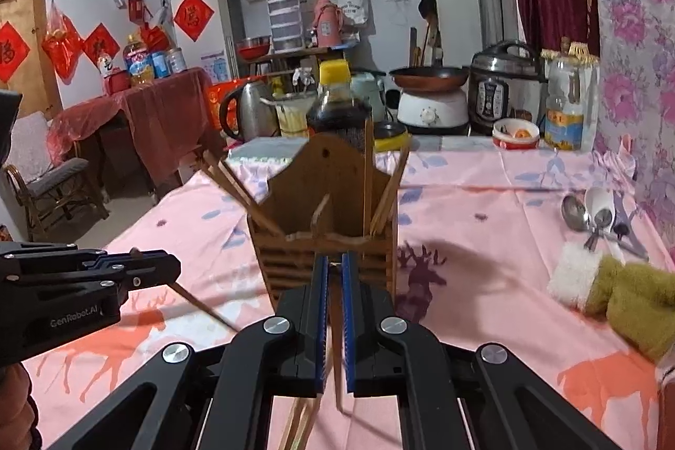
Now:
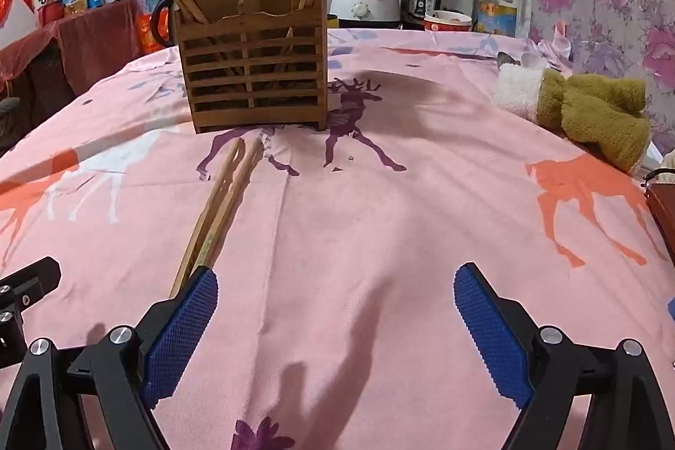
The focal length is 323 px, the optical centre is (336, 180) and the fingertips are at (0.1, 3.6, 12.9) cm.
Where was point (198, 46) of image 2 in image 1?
[274, 251]
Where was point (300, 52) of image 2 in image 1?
[371, 259]
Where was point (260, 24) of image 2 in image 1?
[334, 247]
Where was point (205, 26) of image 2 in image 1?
[279, 239]
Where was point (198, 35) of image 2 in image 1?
[272, 245]
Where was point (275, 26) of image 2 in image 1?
[348, 249]
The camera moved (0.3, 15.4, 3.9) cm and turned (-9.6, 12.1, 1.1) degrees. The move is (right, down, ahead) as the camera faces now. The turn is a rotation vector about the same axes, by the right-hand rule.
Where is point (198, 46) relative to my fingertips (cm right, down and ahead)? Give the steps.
In image 1: (274, 251)
Lens distortion: too large to triangulate
Depth ≈ 27.6 cm
Right of the camera ≈ -13.4 cm
Down from the camera ≈ -13.1 cm
Offset = (right, down, depth) - fingertips = (-13.4, -13.1, 27.6) - (0.1, 3.6, 12.9) = (-13.5, -16.7, 14.7) cm
If I closed now, would that point be between the fingertips? no
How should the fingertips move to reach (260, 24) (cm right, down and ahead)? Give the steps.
In image 1: (334, 247)
Lens distortion: too large to triangulate
Depth ≈ 26.4 cm
Right of the camera ≈ -6.9 cm
Down from the camera ≈ -14.2 cm
Offset = (right, down, depth) - fingertips = (-6.9, -14.2, 26.4) - (0.1, 3.6, 12.9) = (-7.0, -17.8, 13.5) cm
If I closed now, would that point be between the fingertips? no
